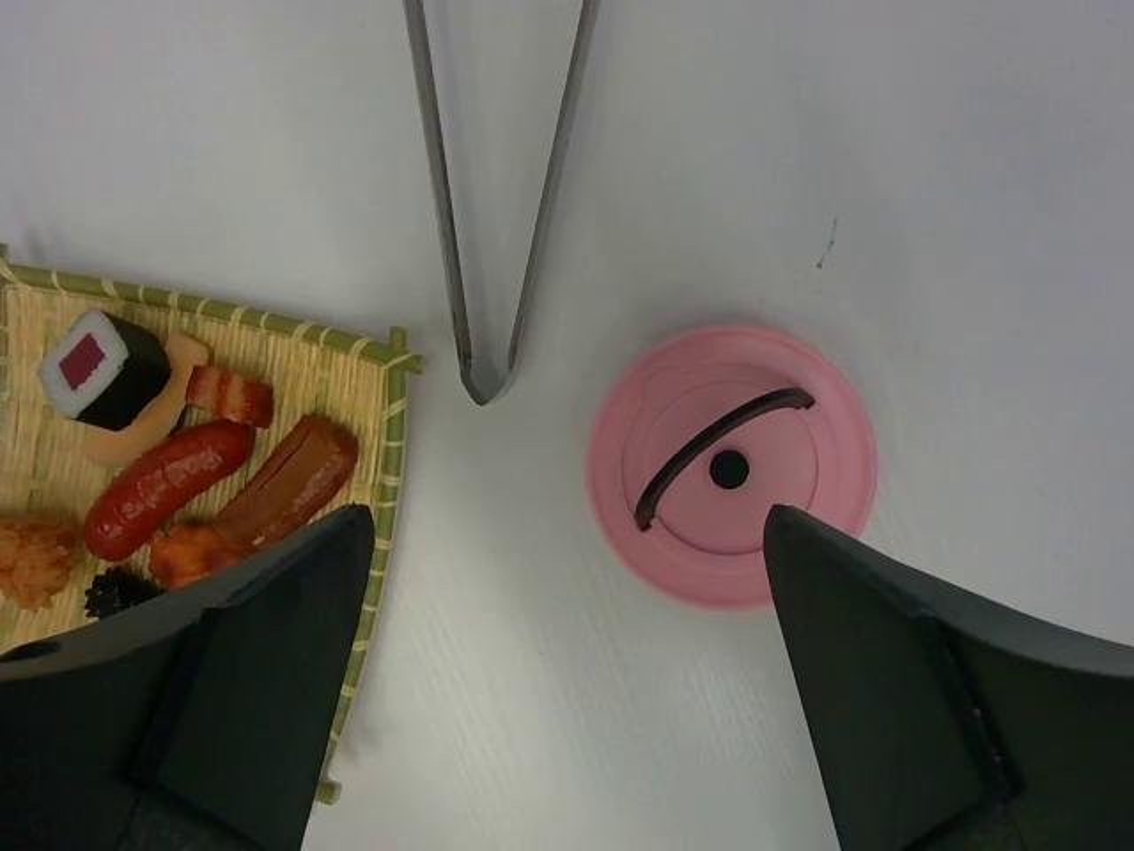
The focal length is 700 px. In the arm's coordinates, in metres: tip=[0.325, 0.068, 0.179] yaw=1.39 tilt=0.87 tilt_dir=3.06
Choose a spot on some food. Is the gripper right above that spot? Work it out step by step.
Food: at (108, 447)
Where the gripper would land: (614, 476)
Offset right in the picture ~ -0.238 m
Offset up in the picture ~ 0.014 m
Picture right, in the arm's axes = (cos(yaw), sin(yaw)) = (cos(1.39), sin(1.39)) = (0.180, 0.984)
Picture up, in the arm's axes = (-sin(yaw), cos(yaw)) = (-0.984, 0.180)
Move = offset right * picture right + offset up * picture up = -0.238 * (0.180, 0.984) + 0.014 * (-0.984, 0.180) = (-0.057, -0.232) m
New position = tip + move = (0.325, 0.068) + (-0.057, -0.232) = (0.268, -0.164) m
Length of the move = sqrt((-0.057)**2 + (-0.232)**2) = 0.239 m
Lined up (within 0.02 m)? 0.239 >= 0.02, so no
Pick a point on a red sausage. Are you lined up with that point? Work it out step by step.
Red sausage: at (206, 452)
Where the gripper would land: (614, 476)
Offset right in the picture ~ -0.182 m
Offset up in the picture ~ 0.011 m
Picture right, in the arm's axes = (cos(yaw), sin(yaw)) = (cos(1.39), sin(1.39)) = (0.180, 0.984)
Picture up, in the arm's axes = (-sin(yaw), cos(yaw)) = (-0.984, 0.180)
Move = offset right * picture right + offset up * picture up = -0.182 * (0.180, 0.984) + 0.011 * (-0.984, 0.180) = (-0.044, -0.177) m
New position = tip + move = (0.325, 0.068) + (-0.044, -0.177) = (0.281, -0.109) m
Length of the move = sqrt((-0.044)**2 + (-0.177)**2) = 0.182 m
Lined up (within 0.02 m)? 0.182 >= 0.02, so no
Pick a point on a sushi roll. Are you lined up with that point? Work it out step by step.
Sushi roll: at (108, 367)
Where the gripper would land: (614, 476)
Offset right in the picture ~ -0.214 m
Offset up in the picture ~ 0.049 m
Picture right, in the arm's axes = (cos(yaw), sin(yaw)) = (cos(1.39), sin(1.39)) = (0.180, 0.984)
Picture up, in the arm's axes = (-sin(yaw), cos(yaw)) = (-0.984, 0.180)
Move = offset right * picture right + offset up * picture up = -0.214 * (0.180, 0.984) + 0.049 * (-0.984, 0.180) = (-0.087, -0.202) m
New position = tip + move = (0.325, 0.068) + (-0.087, -0.202) = (0.238, -0.134) m
Length of the move = sqrt((-0.087)**2 + (-0.202)**2) = 0.220 m
Lined up (within 0.02 m)? 0.220 >= 0.02, so no
